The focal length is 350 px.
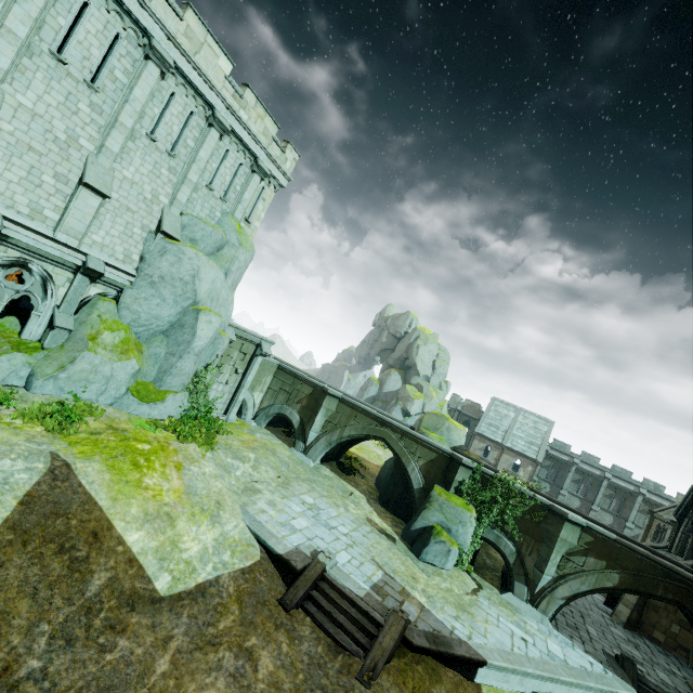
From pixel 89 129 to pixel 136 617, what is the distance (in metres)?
15.7

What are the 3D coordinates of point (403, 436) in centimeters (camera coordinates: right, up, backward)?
(344, -546, -2094)

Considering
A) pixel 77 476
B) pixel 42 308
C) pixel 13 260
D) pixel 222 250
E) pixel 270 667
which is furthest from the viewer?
pixel 222 250

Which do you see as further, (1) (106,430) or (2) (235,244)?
(2) (235,244)

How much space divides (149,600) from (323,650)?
501 centimetres

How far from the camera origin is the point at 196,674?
25.7 feet

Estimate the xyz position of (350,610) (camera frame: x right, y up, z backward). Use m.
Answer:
(0.12, -8.44, -11.09)

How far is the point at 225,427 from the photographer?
2188 centimetres

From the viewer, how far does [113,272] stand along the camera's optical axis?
14445mm

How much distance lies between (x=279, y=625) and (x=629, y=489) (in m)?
51.8

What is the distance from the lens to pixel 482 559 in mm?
20344

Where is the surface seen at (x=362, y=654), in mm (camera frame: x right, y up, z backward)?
(461, -9036, -10164)

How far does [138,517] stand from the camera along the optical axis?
10133 mm

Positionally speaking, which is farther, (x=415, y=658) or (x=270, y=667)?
(x=415, y=658)

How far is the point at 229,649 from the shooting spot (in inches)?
341

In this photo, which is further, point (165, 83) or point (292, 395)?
point (292, 395)

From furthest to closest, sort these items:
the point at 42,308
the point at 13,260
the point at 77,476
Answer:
the point at 42,308
the point at 13,260
the point at 77,476

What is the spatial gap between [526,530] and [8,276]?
2779 centimetres

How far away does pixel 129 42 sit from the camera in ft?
42.2

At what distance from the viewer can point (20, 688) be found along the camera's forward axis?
608cm

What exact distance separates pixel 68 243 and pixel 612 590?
1052 inches

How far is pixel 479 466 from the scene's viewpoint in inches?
735

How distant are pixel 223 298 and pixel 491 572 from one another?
20.7m
